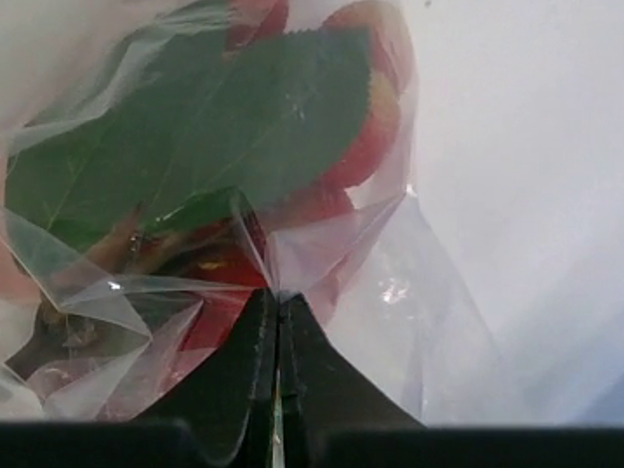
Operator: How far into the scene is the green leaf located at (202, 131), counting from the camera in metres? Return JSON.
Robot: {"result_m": 0.182}
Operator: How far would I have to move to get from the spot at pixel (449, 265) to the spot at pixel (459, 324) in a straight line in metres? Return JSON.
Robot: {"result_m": 0.037}
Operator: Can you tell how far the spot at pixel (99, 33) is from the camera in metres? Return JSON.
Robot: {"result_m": 0.229}
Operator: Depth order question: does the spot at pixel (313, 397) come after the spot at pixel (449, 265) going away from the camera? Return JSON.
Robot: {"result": false}
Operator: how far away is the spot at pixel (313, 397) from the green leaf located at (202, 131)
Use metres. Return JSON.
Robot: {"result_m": 0.111}
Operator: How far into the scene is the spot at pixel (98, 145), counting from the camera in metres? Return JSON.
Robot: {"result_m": 0.183}
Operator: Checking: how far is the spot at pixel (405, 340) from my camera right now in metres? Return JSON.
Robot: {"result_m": 0.357}
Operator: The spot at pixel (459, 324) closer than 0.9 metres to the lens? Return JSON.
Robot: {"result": true}
